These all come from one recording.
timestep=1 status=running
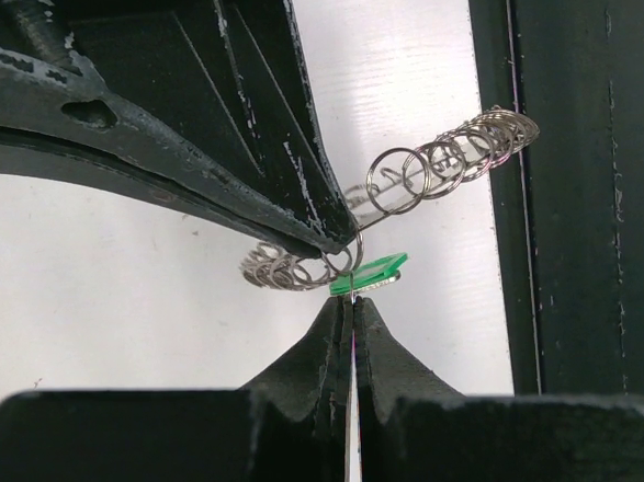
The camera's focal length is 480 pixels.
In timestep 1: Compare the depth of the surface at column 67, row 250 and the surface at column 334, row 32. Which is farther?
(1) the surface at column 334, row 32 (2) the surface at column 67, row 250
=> (2) the surface at column 67, row 250
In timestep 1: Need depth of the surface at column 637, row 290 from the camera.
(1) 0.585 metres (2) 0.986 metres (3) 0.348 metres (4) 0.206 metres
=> (3) 0.348 metres
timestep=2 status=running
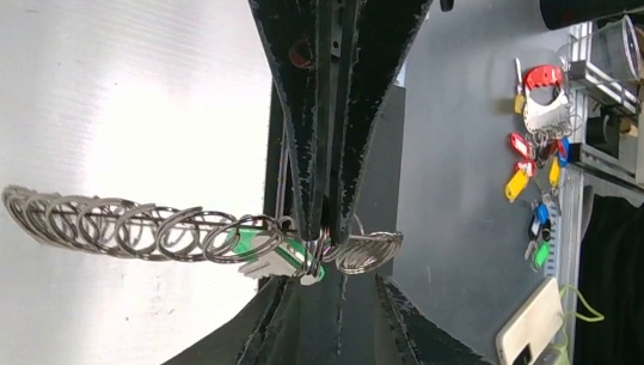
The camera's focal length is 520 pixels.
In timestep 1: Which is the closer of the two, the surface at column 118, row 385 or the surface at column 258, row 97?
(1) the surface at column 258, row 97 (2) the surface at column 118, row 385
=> (1) the surface at column 258, row 97
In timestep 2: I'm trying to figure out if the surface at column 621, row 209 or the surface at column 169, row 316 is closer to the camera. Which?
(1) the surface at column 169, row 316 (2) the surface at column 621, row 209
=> (1) the surface at column 169, row 316
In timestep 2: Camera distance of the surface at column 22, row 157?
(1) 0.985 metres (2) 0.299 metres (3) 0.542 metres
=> (2) 0.299 metres
